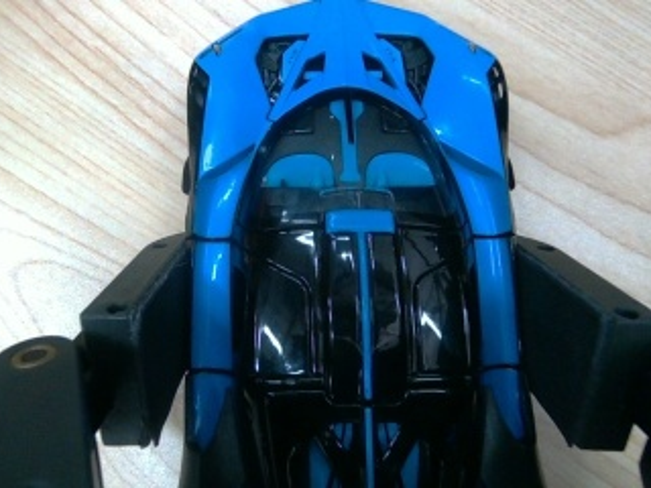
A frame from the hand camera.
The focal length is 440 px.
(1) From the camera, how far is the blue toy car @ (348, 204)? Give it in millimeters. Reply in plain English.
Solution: The range from the camera to the blue toy car @ (348, 204) is 80 mm.
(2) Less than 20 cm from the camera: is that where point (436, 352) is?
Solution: yes
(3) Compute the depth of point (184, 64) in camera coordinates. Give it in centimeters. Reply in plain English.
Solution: In this image, the depth of point (184, 64) is roughly 11.8 cm.
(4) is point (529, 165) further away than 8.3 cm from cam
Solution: yes
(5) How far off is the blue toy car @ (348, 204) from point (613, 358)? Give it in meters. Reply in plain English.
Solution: Straight-line distance, point (613, 358) to the blue toy car @ (348, 204): 0.047 m.
